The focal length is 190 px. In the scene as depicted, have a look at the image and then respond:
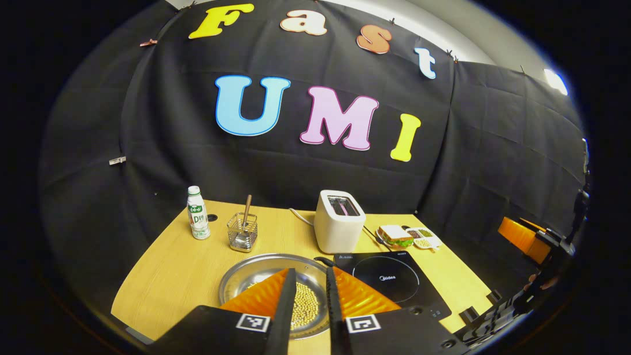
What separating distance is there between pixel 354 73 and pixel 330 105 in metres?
0.24

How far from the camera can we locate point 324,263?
49.8 cm

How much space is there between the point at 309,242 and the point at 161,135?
86.1 centimetres

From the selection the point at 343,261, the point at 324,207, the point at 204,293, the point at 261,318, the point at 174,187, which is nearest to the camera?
the point at 261,318

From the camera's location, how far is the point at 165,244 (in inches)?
16.54

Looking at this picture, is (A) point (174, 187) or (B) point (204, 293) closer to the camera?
(B) point (204, 293)

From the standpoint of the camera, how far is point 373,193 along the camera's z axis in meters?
0.95

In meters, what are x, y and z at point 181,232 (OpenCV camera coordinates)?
(-0.477, 0.217, 0.506)

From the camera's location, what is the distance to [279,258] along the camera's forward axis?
1.400 ft

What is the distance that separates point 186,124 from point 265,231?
2.114ft

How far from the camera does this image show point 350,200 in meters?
0.65

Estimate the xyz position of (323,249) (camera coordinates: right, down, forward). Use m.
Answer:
(0.027, 0.268, 0.563)

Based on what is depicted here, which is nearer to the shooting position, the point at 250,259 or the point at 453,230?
the point at 250,259

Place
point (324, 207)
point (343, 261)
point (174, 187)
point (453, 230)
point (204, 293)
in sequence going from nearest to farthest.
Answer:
point (204, 293) < point (343, 261) < point (324, 207) < point (174, 187) < point (453, 230)

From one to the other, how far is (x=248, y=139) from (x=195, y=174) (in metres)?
0.31

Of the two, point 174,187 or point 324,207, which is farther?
point 174,187

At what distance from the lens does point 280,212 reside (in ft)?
2.61

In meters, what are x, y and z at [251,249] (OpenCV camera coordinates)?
(-0.203, 0.258, 0.518)

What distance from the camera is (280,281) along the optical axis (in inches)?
4.55

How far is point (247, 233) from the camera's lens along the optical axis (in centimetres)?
50.2

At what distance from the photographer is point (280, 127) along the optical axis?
2.570 ft

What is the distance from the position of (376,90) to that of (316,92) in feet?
1.01

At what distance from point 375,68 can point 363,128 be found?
1.270 ft
